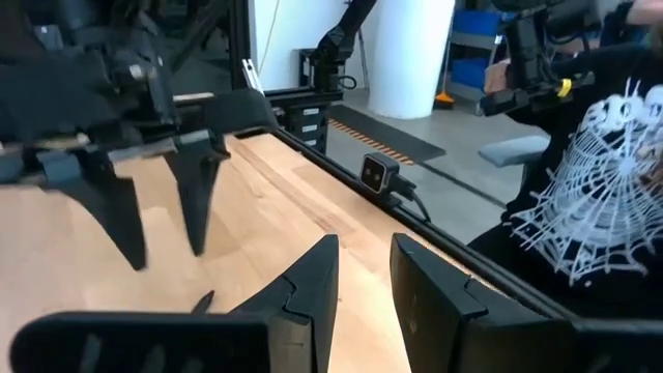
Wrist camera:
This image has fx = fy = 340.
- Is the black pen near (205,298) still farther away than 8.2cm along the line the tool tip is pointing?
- Yep.
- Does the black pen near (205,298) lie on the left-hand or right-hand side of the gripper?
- Left.
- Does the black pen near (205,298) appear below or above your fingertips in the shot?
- Below.
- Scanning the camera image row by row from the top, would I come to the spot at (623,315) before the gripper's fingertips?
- Nope.
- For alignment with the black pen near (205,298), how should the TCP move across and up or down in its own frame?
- Left 12.6cm; down 13.9cm.
